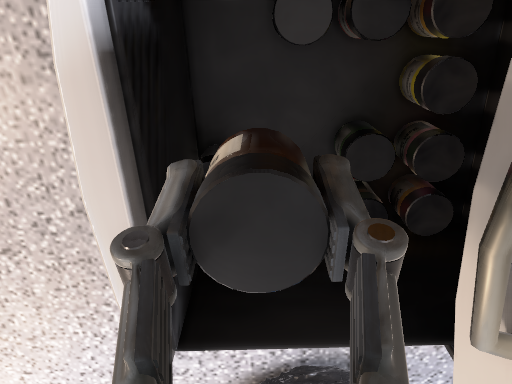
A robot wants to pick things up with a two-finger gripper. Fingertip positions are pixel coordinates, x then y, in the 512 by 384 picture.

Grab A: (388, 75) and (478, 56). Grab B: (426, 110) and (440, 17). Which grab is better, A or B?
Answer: A

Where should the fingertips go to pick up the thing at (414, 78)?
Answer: [[386, 96], [481, 74]]

